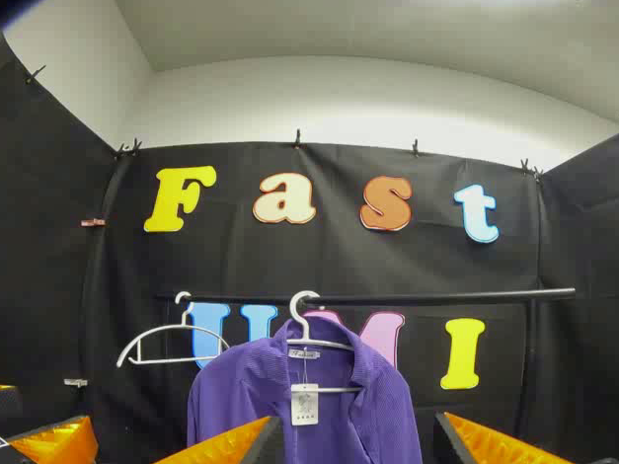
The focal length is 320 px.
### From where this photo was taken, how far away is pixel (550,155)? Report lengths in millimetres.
about 1415 millimetres

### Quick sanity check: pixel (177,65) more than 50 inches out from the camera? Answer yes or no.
yes

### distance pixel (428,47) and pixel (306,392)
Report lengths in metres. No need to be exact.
about 2.00 metres

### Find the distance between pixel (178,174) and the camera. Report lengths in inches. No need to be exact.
about 48 inches

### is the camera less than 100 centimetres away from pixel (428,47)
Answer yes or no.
no

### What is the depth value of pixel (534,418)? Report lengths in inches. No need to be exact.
about 29 inches

